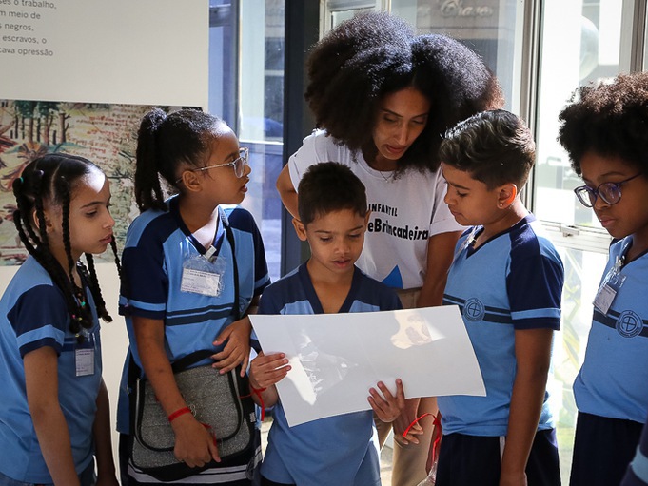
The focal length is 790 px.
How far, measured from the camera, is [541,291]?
172cm

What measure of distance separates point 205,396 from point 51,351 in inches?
15.9

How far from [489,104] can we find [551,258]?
0.58 m

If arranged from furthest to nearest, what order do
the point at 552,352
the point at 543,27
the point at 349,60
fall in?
the point at 543,27 > the point at 349,60 > the point at 552,352

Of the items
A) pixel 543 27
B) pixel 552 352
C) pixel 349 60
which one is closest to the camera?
pixel 552 352

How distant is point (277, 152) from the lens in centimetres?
490

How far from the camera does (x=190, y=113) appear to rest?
2.15 meters

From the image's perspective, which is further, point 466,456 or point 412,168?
point 412,168

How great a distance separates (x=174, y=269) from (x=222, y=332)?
0.21 meters

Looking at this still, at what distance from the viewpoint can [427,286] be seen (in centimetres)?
215

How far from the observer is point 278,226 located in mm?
5090

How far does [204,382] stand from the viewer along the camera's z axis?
203 cm

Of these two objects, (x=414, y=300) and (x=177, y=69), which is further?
(x=177, y=69)

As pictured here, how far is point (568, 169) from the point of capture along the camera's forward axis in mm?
3179

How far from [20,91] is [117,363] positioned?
4.01 feet

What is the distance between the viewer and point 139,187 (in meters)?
2.10

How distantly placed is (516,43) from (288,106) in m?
1.59

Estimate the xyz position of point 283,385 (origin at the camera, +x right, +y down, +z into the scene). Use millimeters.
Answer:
(-97, 340, 1870)

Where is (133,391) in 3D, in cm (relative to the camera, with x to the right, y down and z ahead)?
(-50, 39, 206)

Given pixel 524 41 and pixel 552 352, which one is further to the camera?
pixel 524 41

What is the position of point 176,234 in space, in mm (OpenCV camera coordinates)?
(-383, -22, 2046)

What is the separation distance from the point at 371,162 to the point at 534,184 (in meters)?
1.35

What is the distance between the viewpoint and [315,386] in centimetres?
184
